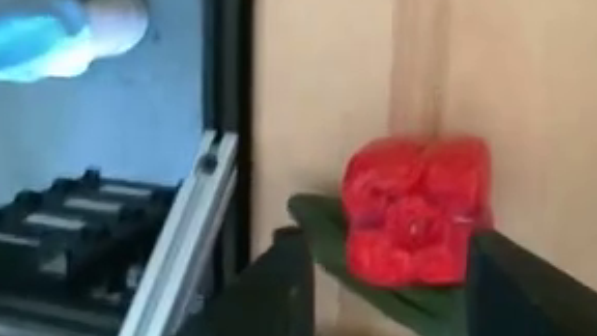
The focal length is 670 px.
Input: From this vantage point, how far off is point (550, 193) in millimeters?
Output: 280 millimeters
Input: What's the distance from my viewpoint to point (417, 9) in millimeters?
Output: 285 millimeters
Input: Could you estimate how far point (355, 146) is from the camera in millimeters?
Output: 307 millimeters
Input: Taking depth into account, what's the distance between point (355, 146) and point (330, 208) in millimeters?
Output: 31 millimeters
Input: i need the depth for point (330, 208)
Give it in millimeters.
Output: 310 millimeters
